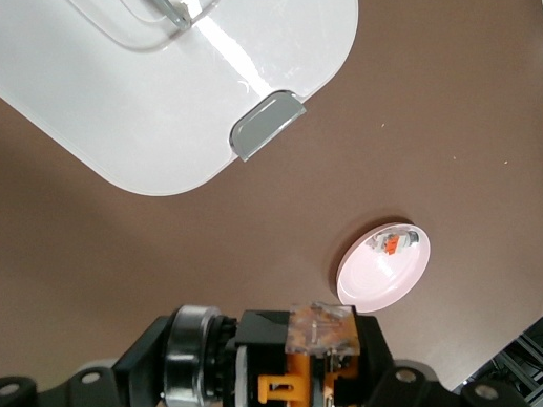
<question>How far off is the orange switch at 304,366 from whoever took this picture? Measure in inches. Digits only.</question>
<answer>4.7</answer>
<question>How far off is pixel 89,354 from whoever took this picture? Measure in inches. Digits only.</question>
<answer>22.4</answer>
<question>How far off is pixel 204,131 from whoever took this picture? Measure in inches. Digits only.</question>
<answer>12.0</answer>
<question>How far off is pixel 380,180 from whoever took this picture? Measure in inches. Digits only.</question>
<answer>23.8</answer>
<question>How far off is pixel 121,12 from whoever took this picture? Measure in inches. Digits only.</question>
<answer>9.8</answer>
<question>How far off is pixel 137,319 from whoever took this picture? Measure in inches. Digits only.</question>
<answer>22.4</answer>
